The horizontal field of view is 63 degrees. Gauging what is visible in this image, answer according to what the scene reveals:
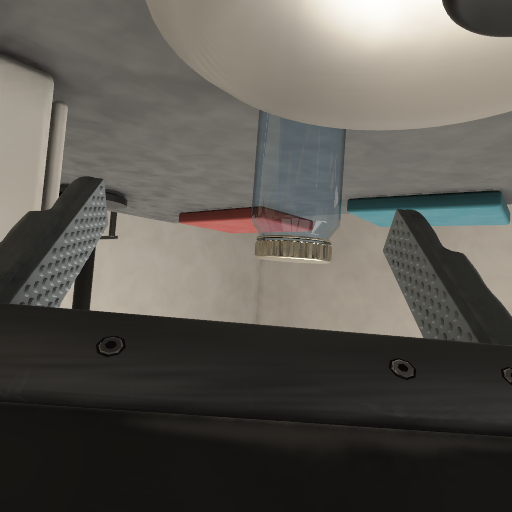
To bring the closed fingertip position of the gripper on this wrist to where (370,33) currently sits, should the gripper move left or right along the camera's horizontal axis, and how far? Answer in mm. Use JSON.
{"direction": "right", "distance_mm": 41}

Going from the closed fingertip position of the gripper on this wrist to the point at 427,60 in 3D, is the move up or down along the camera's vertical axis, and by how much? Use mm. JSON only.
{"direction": "up", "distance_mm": 57}

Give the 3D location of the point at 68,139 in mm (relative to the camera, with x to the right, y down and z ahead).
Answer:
(-236, -146, 524)

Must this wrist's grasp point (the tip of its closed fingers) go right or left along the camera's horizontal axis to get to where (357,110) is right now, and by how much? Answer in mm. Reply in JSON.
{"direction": "right", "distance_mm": 51}

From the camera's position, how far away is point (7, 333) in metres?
0.070

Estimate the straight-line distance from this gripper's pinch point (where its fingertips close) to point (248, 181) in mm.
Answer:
524

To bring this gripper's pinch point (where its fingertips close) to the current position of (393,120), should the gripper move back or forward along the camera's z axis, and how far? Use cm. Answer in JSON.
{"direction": "forward", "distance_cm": 4.7}

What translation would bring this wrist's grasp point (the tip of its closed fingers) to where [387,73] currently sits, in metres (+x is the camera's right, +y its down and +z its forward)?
(0.054, -0.057, 0.002)

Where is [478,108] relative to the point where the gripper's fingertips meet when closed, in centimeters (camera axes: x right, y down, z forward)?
(10.3, -5.2, 2.7)

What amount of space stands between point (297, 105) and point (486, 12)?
0.399 ft

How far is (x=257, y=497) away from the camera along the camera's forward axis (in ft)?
0.169

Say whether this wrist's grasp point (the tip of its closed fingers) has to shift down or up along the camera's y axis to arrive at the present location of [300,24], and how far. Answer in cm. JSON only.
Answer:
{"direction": "up", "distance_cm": 6.1}

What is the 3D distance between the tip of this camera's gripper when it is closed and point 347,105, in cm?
7.9

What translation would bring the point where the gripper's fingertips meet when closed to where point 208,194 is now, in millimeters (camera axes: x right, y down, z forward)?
(-90, -103, 643)

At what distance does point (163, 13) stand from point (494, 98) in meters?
0.140

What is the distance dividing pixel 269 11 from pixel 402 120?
0.104 meters

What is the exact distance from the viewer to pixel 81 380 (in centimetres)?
6.4

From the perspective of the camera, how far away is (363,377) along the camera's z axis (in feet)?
0.232

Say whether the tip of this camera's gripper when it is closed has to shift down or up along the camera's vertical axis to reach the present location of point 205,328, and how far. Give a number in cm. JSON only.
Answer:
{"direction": "down", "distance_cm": 2.9}

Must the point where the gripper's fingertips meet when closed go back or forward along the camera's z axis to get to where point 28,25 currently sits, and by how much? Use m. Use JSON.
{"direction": "forward", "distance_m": 0.117}
